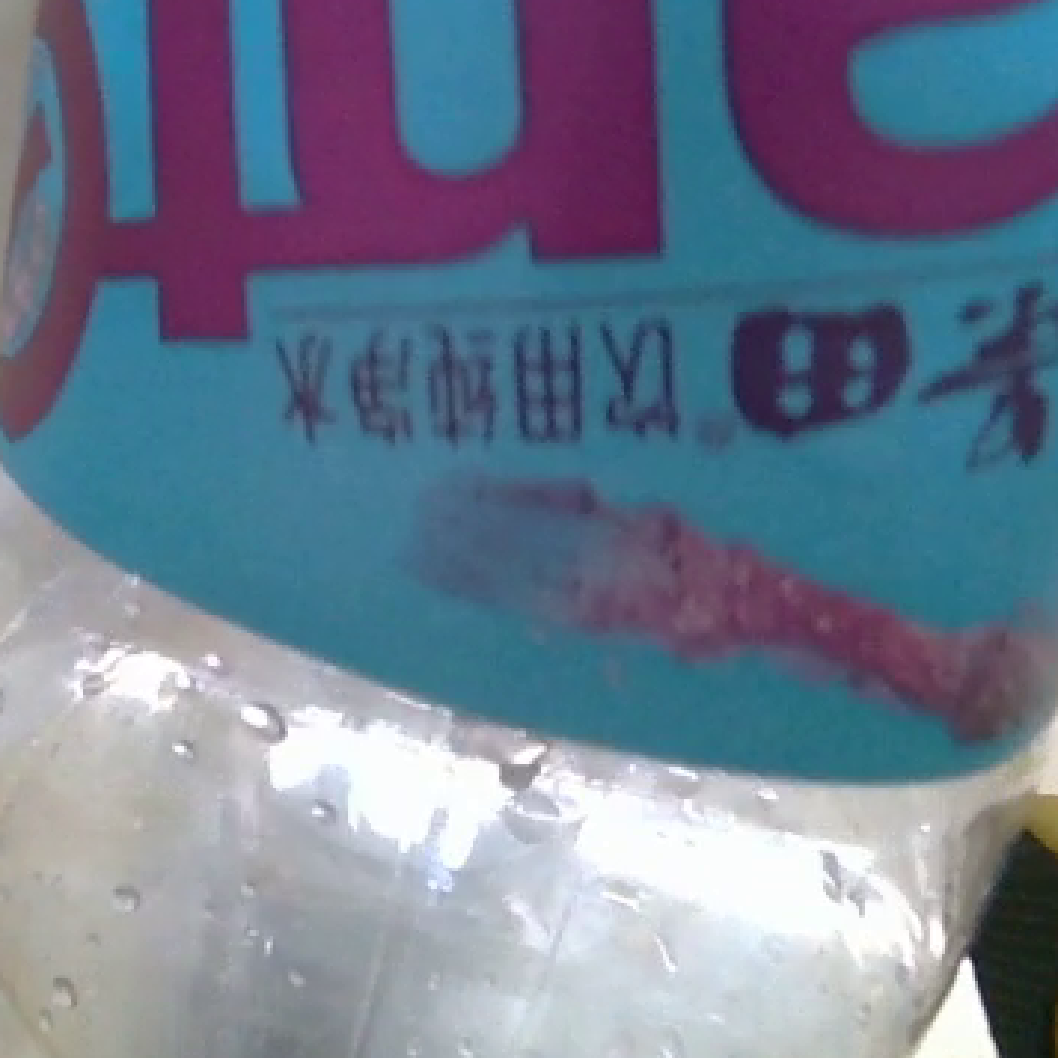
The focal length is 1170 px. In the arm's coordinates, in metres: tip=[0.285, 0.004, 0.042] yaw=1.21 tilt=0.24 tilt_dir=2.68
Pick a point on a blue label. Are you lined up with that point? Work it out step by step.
Blue label: at (649, 141)
Where the gripper would land: (456, 843)
Offset right in the image ≈ 0.012 m
Offset up in the image ≈ 0.055 m
Image right, in the arm's axes = (cos(yaw), sin(yaw)) = (cos(1.21), sin(1.21)) = (0.353, 0.936)
Image up, in the arm's axes = (-sin(yaw), cos(yaw)) = (-0.936, 0.353)
Move = offset right × image right + offset up × image up = 0.012 × (0.353, 0.936) + 0.055 × (-0.936, 0.353) = (-0.047, 0.031) m
New position = tip + move = (0.285, 0.004) + (-0.047, 0.031) = (0.238, 0.035) m
Length of the move = √((-0.047)² + 0.031²) = 0.056 m
Lined up (within 0.02 m)? 0.056 ≥ 0.02, so no
